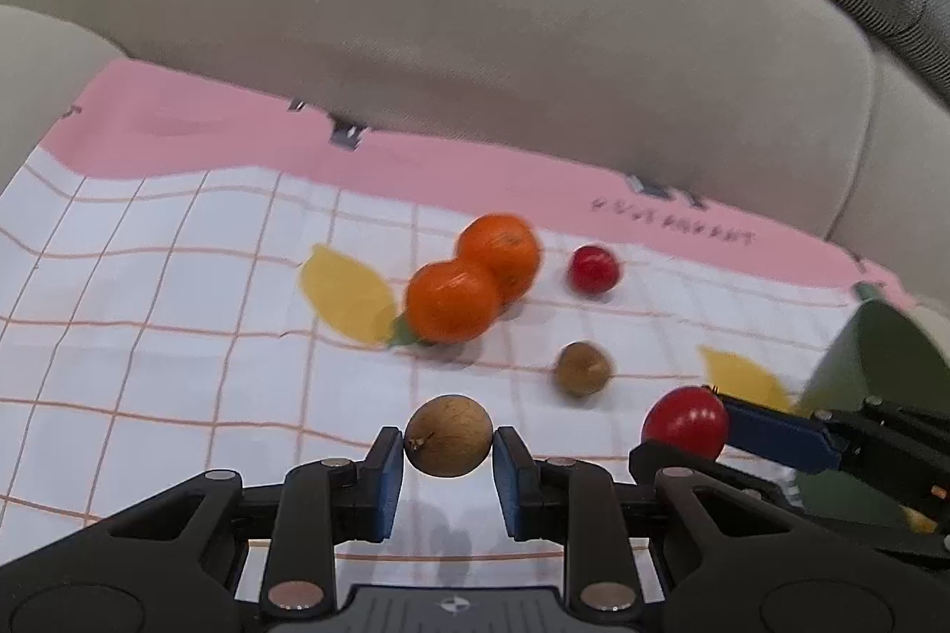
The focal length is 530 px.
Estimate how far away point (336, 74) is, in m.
0.396
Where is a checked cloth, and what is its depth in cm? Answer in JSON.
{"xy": [131, 281], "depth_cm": 24.1}
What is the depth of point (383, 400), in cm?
22.9
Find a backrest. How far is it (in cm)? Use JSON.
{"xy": [452, 17], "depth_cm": 38.0}
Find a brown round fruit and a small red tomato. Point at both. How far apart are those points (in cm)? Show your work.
Brown round fruit: pixel (450, 435), depth: about 14.5 cm
Small red tomato: pixel (592, 268), depth: about 30.4 cm
Offset across the image: about 10.2 cm
Depth offset = 30.4 - 14.5 = 15.9 cm
Total distance = sqrt(offset across the image^2 + depth offset^2) = sqrt(10.2^2 + 15.9^2) = 18.9 cm
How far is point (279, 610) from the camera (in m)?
0.057
